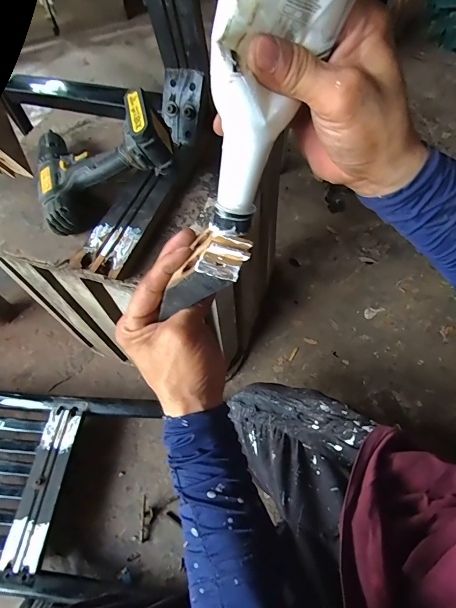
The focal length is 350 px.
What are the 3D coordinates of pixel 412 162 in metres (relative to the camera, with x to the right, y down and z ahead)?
(0.122, -0.093, 0.229)

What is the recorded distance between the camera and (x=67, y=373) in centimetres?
87.3

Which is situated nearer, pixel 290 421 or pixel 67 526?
pixel 290 421

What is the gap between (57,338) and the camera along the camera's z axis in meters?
0.937

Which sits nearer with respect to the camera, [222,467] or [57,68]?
[222,467]

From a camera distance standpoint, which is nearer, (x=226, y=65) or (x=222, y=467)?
(x=226, y=65)

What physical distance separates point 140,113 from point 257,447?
510mm

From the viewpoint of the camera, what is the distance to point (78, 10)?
1915mm

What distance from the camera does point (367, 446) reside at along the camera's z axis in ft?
1.563

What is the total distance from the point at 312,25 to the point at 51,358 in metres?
0.922

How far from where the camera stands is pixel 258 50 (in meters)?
0.191

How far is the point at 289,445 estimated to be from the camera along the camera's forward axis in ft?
1.702

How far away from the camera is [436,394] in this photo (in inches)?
31.05

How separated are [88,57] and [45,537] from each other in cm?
200.0

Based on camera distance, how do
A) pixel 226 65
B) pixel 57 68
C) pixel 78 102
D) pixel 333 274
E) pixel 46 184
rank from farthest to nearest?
pixel 57 68, pixel 333 274, pixel 78 102, pixel 46 184, pixel 226 65

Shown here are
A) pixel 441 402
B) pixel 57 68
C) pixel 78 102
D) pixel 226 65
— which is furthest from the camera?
pixel 57 68

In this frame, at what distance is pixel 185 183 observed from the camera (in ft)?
1.731

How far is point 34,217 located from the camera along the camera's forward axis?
0.530 m

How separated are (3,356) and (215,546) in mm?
879

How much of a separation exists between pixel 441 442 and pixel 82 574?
762 mm

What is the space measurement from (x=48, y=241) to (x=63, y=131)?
26.8 centimetres

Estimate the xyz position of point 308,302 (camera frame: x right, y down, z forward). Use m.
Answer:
(0.217, -0.004, 0.934)

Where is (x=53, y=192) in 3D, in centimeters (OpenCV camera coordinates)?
(-24.3, -15.5, 48.3)
